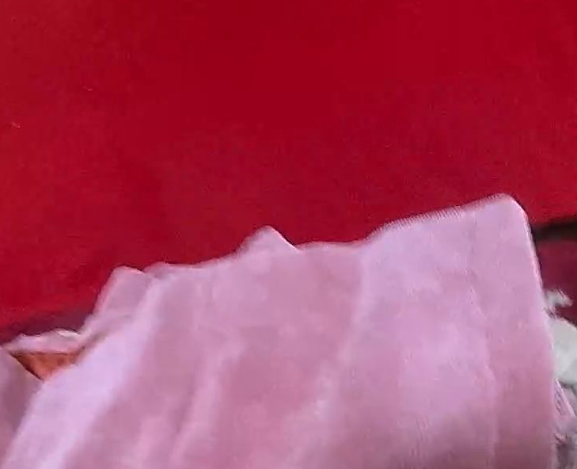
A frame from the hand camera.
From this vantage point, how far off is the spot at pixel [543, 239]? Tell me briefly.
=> The spot at pixel [543, 239] sits about 32.0 cm away.
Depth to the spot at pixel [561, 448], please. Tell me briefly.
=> Approximately 16.6 cm.
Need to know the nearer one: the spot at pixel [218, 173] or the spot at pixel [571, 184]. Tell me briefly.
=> The spot at pixel [571, 184] is nearer.
